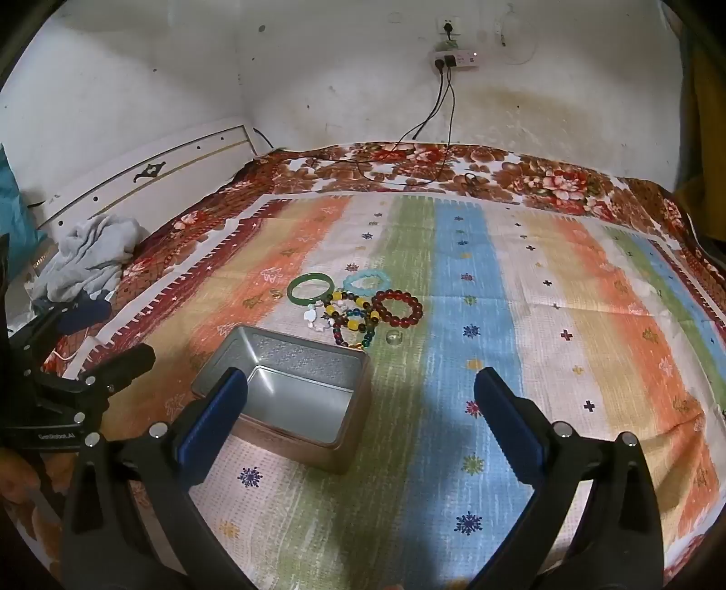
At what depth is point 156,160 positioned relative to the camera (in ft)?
2.338

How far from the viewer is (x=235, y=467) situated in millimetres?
203

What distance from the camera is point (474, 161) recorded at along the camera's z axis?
0.870m

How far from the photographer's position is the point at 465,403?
0.252 metres

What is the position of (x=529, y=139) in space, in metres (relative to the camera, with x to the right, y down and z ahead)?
(0.656, -0.606, 0.828)

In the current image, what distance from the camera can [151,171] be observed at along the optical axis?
700 mm

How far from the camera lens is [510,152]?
0.838 metres

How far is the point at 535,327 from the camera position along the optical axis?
32.4cm

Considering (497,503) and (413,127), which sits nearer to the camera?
(497,503)

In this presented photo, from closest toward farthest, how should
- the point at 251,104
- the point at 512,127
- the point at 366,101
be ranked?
1. the point at 512,127
2. the point at 366,101
3. the point at 251,104

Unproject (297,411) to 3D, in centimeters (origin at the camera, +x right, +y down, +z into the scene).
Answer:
(-6.7, 12.1, 26.1)

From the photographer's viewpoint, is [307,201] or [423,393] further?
[307,201]

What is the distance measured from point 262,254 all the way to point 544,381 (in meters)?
0.519

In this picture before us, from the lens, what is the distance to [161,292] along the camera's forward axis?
1.439 ft

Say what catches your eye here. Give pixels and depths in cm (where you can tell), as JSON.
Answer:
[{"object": "dark red bead bracelet", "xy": [398, 309]}, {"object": "striped cloth", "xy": [499, 318], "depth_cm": 34.6}, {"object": "turquoise bead bracelet", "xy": [369, 280]}, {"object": "yellow-and-dark bead string", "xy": [350, 313]}, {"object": "green bangle", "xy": [312, 291]}, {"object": "crumpled grey garment", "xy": [91, 259]}]

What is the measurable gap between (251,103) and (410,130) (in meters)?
0.798

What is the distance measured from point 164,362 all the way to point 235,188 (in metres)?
0.800

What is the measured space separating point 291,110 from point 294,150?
203 mm
